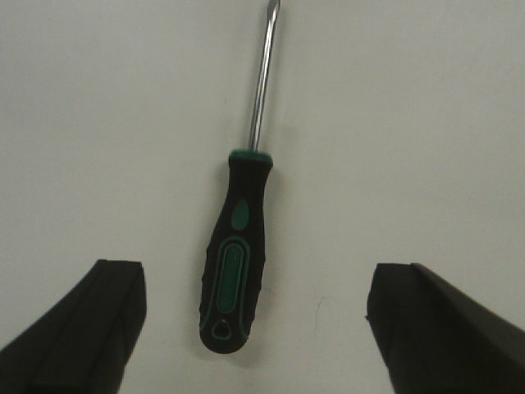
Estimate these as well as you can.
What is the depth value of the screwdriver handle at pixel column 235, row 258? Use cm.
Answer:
Approx. 21 cm.
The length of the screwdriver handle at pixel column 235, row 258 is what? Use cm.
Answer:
Approx. 11 cm.
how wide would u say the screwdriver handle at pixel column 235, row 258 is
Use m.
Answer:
Approx. 0.03 m.
